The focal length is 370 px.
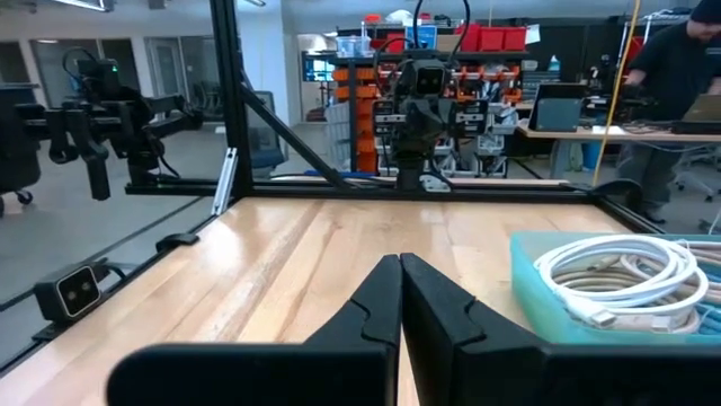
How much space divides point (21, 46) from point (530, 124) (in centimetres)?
550.1

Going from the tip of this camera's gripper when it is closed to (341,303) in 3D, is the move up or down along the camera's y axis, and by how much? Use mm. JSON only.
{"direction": "down", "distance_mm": 93}

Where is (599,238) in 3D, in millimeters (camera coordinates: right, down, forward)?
(264, 37, 402)

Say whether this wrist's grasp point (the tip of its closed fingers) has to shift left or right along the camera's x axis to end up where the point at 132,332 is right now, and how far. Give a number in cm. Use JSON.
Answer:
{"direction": "left", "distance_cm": 24.6}

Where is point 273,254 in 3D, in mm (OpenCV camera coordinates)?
(-130, 72, 536)

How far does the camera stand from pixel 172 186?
0.828 metres

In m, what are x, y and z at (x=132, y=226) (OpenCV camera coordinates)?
(-1.809, 0.162, 2.855)

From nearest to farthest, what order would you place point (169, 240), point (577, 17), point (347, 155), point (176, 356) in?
point (176, 356) < point (169, 240) < point (347, 155) < point (577, 17)

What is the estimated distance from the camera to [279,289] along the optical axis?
0.445 m

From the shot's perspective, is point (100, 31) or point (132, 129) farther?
point (100, 31)

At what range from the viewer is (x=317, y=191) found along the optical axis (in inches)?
30.75

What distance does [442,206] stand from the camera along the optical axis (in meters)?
0.722

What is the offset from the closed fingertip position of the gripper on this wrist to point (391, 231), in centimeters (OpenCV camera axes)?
(3.9, 2.5, 50.0)

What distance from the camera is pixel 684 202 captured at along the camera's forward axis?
310.5 cm

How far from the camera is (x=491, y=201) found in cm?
74.4

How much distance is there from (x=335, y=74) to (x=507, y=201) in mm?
2346

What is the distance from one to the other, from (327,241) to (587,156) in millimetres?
3094

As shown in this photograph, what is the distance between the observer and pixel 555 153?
238.5cm

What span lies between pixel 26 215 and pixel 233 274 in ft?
12.190

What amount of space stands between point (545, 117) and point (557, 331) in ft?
7.167

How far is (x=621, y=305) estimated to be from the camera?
0.972 ft

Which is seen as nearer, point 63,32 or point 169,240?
point 169,240

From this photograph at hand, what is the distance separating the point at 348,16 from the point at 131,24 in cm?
274.8

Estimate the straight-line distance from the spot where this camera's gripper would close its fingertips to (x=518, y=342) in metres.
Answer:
0.054

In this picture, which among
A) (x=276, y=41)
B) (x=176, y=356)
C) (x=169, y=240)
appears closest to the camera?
(x=176, y=356)

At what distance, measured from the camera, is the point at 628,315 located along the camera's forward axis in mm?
279
